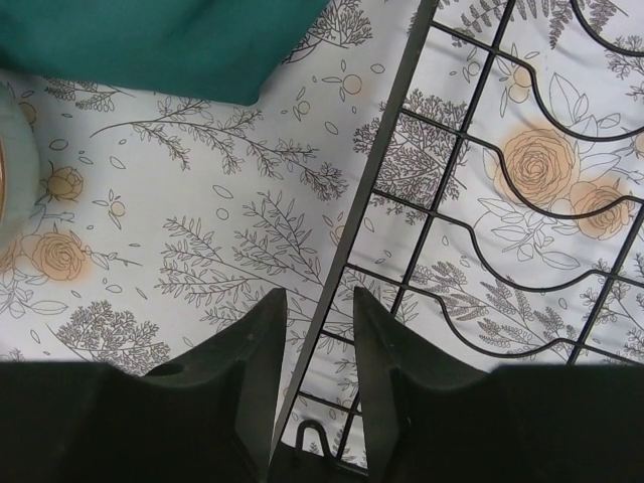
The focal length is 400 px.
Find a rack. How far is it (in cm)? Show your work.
Position in the image: (424, 22)
Opposite edges: (351, 209), (608, 296)
Apparent size = sqrt((608 - 351)**2 + (296 - 209)**2) = 271 px
Actual size ~ 13.1 cm
Distance from the camera = focal length * actual size / apparent size = 400 * 13.1 / 271 = 19.3 cm
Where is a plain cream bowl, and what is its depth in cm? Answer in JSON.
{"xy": [18, 150], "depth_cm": 14.9}
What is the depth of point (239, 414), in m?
0.065
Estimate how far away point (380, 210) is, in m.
0.200
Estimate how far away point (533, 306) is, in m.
0.208
